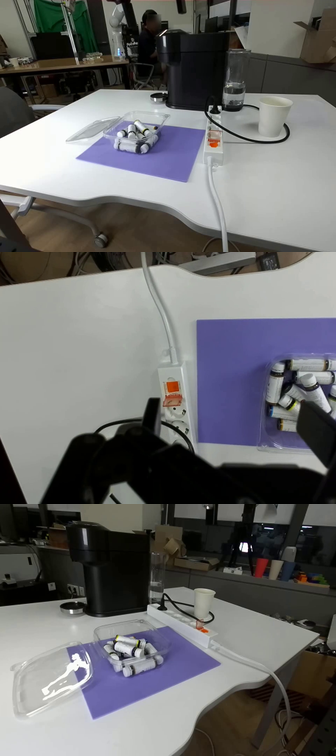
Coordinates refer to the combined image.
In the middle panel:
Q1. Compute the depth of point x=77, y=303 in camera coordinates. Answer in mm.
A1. 494

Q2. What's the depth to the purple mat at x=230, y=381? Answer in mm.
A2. 487

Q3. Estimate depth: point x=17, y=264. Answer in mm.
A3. 1299

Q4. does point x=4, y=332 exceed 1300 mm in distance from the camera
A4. No.

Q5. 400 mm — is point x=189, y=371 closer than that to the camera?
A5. No.

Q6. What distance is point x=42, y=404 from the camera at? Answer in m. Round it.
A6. 0.60

